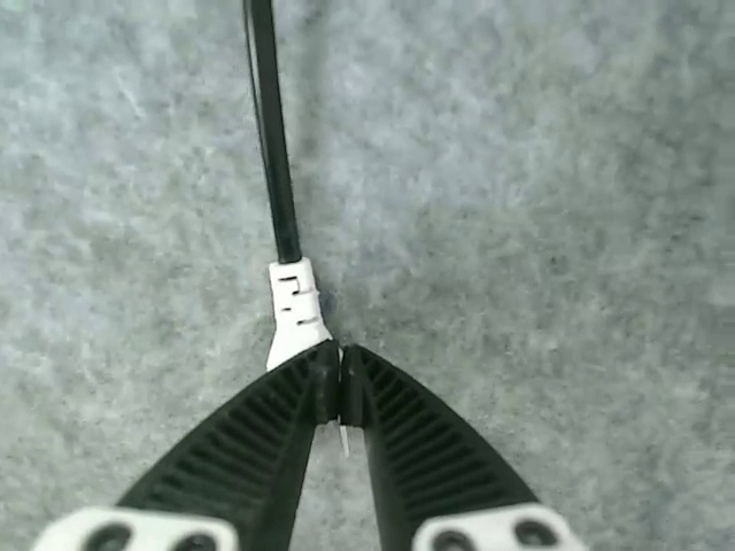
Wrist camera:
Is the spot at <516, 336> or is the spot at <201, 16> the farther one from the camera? the spot at <516, 336>
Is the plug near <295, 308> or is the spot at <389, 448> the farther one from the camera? the plug near <295, 308>
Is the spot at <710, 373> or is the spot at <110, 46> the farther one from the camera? the spot at <710, 373>
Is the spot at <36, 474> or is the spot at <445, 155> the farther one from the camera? the spot at <36, 474>
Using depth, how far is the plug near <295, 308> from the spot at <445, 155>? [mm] ~48 millimeters
